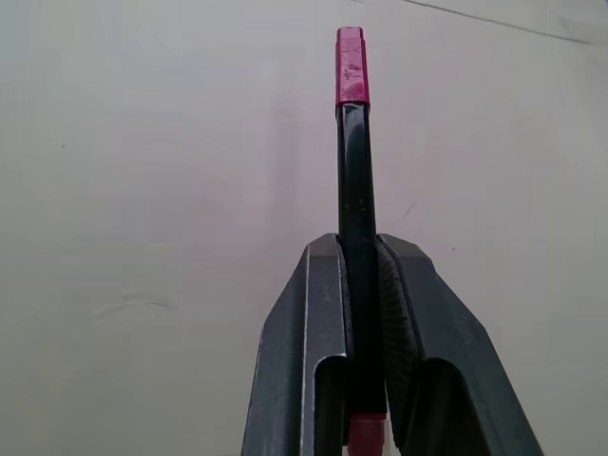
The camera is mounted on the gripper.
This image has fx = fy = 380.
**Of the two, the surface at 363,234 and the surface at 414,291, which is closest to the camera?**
the surface at 414,291

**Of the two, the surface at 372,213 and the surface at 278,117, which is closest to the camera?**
the surface at 372,213

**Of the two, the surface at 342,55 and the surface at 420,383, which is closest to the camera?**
the surface at 420,383

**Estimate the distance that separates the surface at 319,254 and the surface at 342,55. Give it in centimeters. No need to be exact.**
6 cm

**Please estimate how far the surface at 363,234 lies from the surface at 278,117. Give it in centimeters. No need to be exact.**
10 cm

